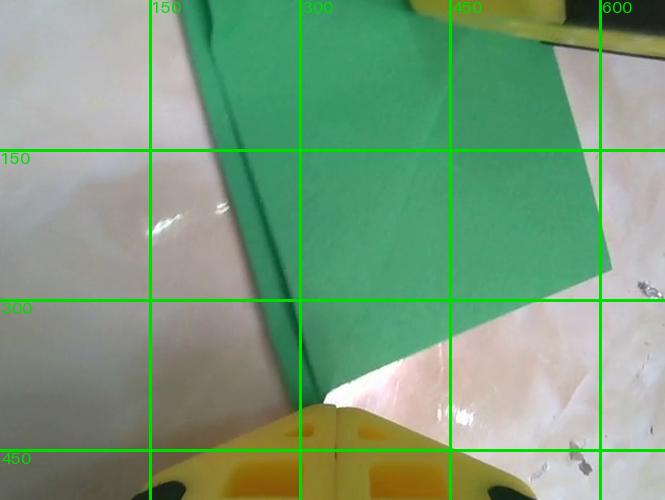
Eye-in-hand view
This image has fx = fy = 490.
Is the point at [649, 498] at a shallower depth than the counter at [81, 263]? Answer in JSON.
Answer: {"result": false}
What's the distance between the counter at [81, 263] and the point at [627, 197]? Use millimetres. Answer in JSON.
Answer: {"result_mm": 148}
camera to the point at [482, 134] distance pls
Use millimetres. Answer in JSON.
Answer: {"result_mm": 117}
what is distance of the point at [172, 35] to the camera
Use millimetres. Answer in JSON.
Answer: {"result_mm": 82}
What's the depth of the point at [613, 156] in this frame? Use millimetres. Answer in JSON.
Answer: {"result_mm": 144}
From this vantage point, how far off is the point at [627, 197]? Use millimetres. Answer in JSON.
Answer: {"result_mm": 147}
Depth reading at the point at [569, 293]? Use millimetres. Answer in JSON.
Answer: {"result_mm": 133}
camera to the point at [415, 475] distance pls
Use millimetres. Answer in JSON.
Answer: {"result_mm": 72}
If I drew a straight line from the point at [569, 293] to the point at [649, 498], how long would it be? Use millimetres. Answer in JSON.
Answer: {"result_mm": 76}
